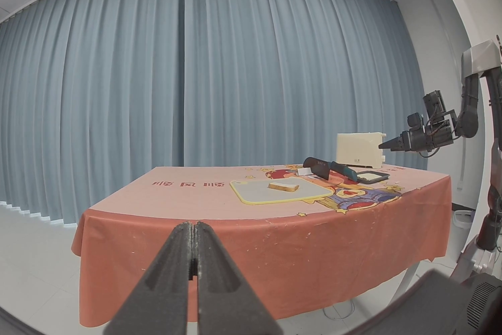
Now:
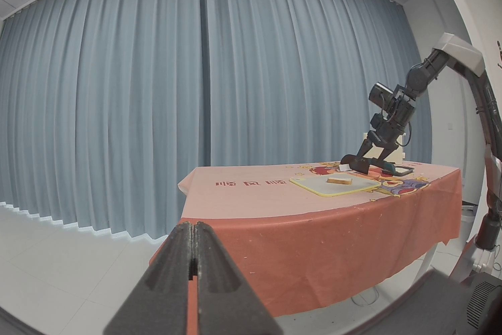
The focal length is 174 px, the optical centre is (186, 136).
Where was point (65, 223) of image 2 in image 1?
[52, 219]
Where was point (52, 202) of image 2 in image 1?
[41, 199]
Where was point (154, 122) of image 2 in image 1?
[131, 123]
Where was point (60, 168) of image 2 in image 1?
[47, 167]
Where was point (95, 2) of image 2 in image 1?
[81, 7]
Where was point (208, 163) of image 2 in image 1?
[181, 164]
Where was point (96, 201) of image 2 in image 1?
[79, 198]
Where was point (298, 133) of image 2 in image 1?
[277, 134]
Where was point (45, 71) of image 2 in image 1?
[35, 74]
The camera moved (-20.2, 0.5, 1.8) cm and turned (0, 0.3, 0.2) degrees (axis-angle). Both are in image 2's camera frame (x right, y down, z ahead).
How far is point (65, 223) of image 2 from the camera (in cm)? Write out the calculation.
Same point in image 1: (52, 219)
Lens distortion: too large to triangulate
Depth by eye ~ 138.0 cm
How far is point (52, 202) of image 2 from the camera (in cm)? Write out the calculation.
Same point in image 1: (41, 199)
Lens distortion: too large to triangulate
Depth by eye ~ 140.0 cm
